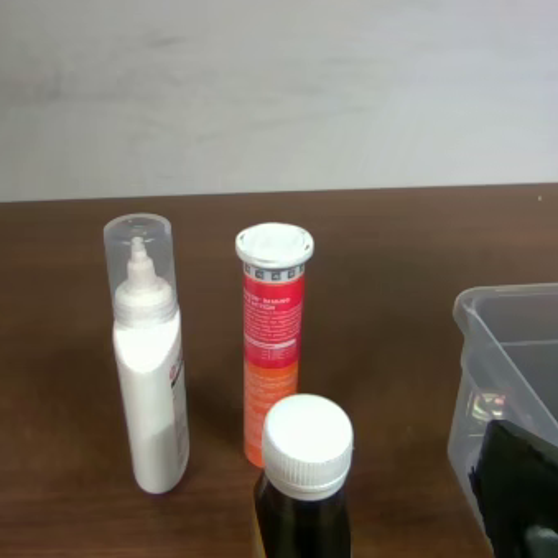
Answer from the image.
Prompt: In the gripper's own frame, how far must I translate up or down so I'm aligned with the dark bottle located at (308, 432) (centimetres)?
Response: Go 5.5 centimetres down.

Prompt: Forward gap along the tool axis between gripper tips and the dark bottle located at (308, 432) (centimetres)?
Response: About 6.3 centimetres.

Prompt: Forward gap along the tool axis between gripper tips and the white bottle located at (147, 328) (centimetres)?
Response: About 13.4 centimetres.

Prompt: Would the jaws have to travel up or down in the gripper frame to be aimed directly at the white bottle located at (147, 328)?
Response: It's down.

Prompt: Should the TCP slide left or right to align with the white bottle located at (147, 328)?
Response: Left, no doubt.

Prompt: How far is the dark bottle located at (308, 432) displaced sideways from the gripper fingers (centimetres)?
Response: From here, 2.9 centimetres to the right.

